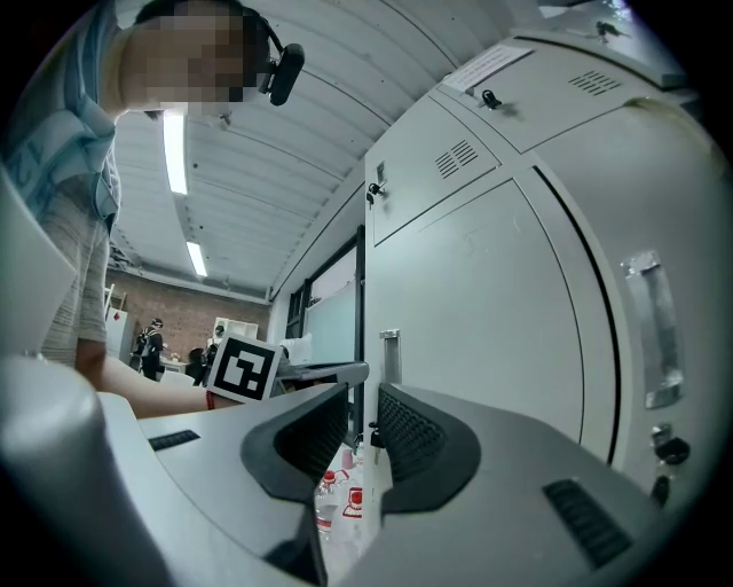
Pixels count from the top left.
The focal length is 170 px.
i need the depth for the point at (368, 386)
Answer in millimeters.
The camera is 277 millimeters from the point at (368, 386).
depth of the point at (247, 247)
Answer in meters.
That's 2.528 meters.
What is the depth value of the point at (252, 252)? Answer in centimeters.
268.8 centimeters or so.
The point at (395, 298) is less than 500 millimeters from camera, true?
yep
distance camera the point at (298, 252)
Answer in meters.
Roughly 2.629 meters.
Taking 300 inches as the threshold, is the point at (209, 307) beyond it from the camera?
nope
